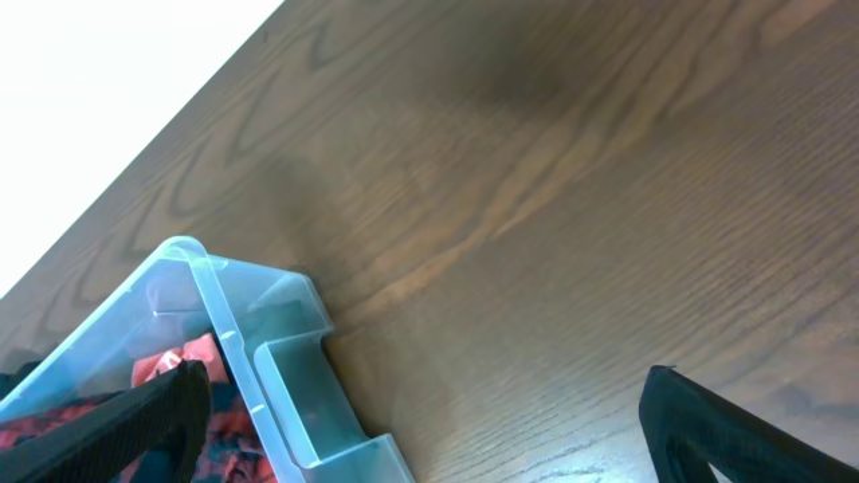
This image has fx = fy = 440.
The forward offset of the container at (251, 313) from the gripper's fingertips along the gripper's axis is 0.192 m.
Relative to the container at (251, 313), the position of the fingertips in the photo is lower.
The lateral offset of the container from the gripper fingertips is 0.128 m left.
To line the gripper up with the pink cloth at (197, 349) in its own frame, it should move 0.201 m left and 0.174 m down.
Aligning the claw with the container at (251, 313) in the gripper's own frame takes 0.128 m left and 0.109 m down.
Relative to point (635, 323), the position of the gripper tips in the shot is lower.
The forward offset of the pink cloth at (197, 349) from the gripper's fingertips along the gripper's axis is 0.232 m.
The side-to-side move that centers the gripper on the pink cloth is 0.201 m left.
